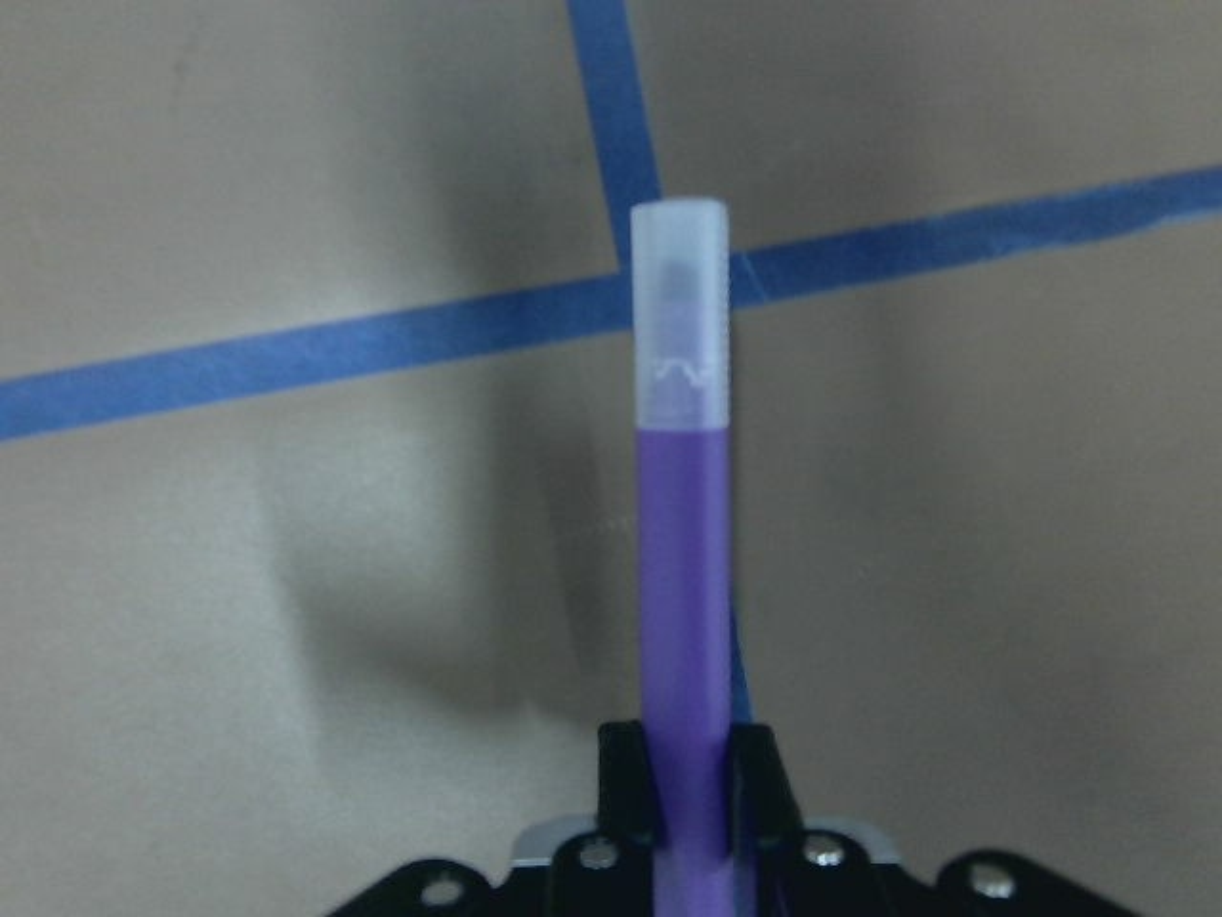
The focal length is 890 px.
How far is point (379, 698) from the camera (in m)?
0.19
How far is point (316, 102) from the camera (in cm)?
17.2
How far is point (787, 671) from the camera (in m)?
0.20
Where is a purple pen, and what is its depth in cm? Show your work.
Pixel: (680, 297)
Edges: (640, 559), (730, 557)
Apparent size = √((730 − 640)² + (559 − 557)²) = 90 px
True size ≈ 1.4 cm
Depth = focal length × true size ÷ apparent size = 890 × 1.4 ÷ 90 = 13.8 cm
